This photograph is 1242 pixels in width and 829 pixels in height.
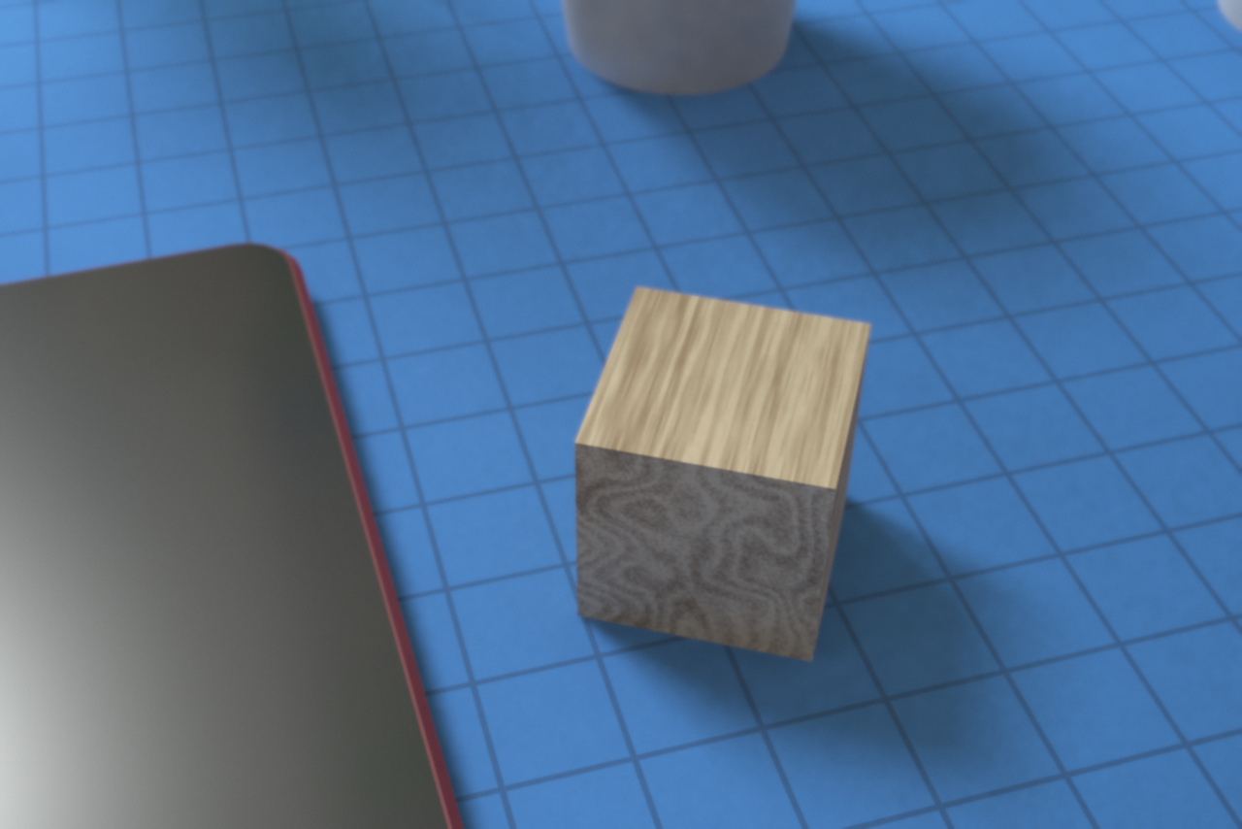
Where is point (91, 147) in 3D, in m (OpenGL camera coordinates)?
(-0.108, 0.054, -0.330)

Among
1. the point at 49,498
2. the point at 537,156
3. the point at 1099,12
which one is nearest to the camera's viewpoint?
the point at 49,498

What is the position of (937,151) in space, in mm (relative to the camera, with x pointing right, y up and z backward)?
(65, 54, -331)

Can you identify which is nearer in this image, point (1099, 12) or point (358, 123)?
point (358, 123)

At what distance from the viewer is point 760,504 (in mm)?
214

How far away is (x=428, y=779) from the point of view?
20.7 cm

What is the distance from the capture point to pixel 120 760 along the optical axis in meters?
0.209

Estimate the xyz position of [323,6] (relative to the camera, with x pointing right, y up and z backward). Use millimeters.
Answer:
(-69, 94, -374)

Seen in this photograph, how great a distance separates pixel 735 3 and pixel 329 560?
0.157m

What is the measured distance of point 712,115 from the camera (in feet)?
1.118

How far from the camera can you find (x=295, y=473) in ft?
0.815

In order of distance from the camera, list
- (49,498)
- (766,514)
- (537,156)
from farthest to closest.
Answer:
(537,156)
(49,498)
(766,514)

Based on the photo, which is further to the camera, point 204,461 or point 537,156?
point 537,156

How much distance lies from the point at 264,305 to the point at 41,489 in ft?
0.171

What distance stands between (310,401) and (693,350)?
68 mm

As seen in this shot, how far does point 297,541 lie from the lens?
238 millimetres

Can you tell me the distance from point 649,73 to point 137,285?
120 mm

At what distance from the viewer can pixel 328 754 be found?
210mm

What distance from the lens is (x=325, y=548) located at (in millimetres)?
237

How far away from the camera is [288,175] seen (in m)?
0.323

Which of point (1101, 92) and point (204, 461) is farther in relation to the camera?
point (1101, 92)

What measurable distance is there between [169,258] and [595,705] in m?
0.120

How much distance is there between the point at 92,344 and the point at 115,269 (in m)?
0.021
